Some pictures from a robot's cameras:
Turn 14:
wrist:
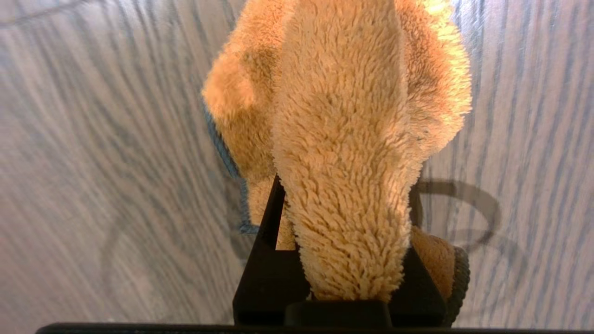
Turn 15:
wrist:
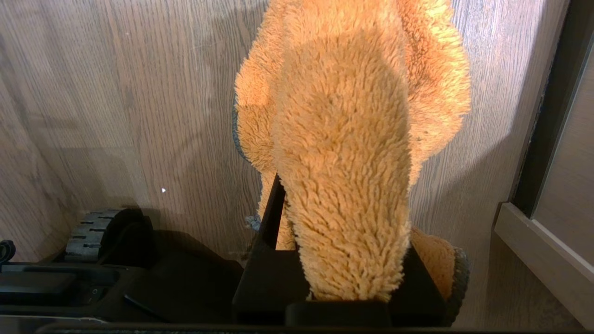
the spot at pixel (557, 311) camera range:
22.9 inches
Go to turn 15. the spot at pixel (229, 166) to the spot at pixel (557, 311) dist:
28.0 inches
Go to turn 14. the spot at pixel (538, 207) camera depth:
5.3 inches
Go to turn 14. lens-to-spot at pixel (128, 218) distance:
6.2 inches
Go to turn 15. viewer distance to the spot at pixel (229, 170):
19.5 inches
